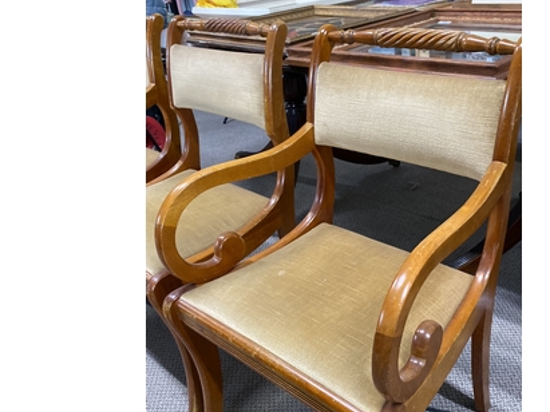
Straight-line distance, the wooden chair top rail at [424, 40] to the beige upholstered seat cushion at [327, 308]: 2 ft.
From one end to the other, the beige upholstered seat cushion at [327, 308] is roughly 2 ft.
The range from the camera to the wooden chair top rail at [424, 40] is 4 ft.
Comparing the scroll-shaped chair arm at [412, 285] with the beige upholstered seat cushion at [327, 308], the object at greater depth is the beige upholstered seat cushion.
